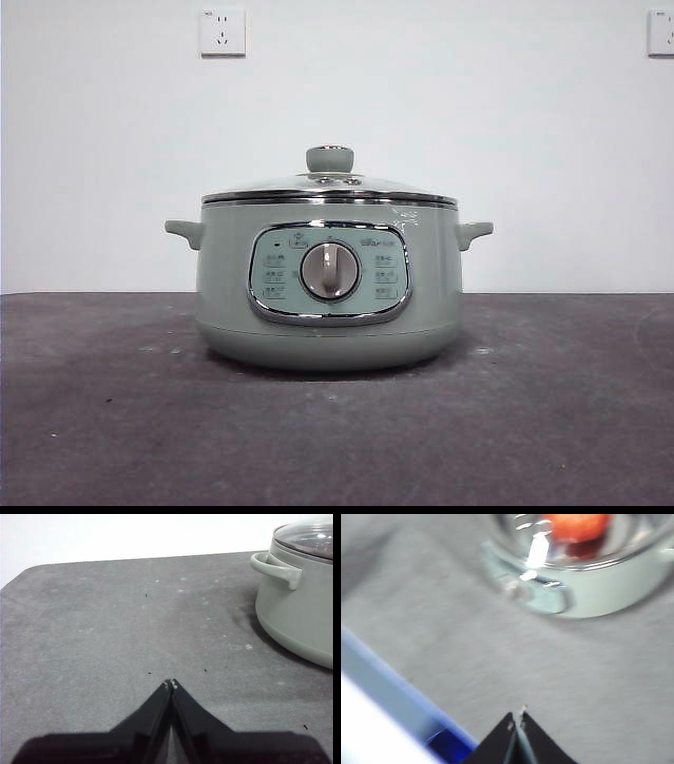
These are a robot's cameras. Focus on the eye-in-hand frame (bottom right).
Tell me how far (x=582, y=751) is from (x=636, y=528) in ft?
0.965

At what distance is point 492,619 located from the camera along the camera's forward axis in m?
0.487

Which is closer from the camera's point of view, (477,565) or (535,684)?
(535,684)

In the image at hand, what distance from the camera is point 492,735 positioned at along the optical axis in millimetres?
106

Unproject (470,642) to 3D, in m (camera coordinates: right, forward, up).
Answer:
(-0.050, 0.482, -0.005)

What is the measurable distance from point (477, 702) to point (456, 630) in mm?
107

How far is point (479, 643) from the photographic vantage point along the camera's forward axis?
47.9 centimetres

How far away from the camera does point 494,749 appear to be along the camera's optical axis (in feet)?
0.318

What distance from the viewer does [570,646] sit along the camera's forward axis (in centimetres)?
45.1

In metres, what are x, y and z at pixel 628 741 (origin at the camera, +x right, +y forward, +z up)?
(0.138, 0.398, -0.118)

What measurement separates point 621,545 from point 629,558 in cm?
14.6

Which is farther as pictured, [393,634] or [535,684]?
[393,634]

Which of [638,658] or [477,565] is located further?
[477,565]

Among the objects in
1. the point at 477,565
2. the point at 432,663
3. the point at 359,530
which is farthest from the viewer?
the point at 359,530

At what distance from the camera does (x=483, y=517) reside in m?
0.394

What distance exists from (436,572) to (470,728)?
0.774ft

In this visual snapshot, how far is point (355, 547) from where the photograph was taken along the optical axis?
0.580 metres

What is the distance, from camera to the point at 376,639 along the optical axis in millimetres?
514

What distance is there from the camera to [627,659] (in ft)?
1.411

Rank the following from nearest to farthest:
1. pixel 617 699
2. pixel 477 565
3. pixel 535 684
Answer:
pixel 617 699, pixel 535 684, pixel 477 565

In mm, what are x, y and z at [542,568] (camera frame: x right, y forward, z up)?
(34, 347, 69)

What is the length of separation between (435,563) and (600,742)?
0.346 m

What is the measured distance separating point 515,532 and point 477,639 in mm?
153
